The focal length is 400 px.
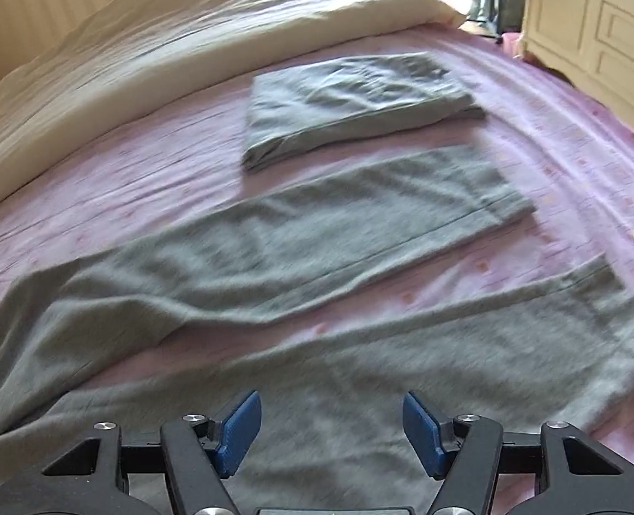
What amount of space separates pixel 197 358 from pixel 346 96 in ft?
1.239

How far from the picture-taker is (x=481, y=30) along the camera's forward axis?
2053mm

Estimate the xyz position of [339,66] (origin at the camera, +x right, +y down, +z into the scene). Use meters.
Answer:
(0.032, -0.297, 0.578)

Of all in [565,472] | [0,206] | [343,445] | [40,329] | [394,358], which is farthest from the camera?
[0,206]

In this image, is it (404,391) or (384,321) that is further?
(384,321)

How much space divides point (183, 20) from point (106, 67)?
228mm

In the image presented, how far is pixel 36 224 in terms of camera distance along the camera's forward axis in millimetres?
519

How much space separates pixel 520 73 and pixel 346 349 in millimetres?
577

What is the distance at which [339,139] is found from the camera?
19.03 inches

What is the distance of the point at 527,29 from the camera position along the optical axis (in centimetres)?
162.7

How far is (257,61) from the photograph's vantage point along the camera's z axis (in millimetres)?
675

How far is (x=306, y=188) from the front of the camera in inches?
17.23

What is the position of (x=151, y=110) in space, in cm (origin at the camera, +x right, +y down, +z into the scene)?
(-29.7, -27.1, 65.7)

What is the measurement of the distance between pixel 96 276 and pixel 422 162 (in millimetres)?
385

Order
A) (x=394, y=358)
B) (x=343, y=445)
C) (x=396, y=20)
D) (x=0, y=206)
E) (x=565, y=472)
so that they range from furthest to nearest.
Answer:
1. (x=396, y=20)
2. (x=0, y=206)
3. (x=394, y=358)
4. (x=343, y=445)
5. (x=565, y=472)

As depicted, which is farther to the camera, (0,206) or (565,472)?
(0,206)

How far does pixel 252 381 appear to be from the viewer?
301mm

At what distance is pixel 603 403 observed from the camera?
0.232 m

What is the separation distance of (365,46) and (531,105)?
13.23 inches

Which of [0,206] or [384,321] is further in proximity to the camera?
[0,206]

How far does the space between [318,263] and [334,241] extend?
3.1cm

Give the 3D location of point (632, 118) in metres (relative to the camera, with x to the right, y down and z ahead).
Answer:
(1.261, -0.617, 1.213)

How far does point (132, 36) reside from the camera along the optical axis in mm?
851
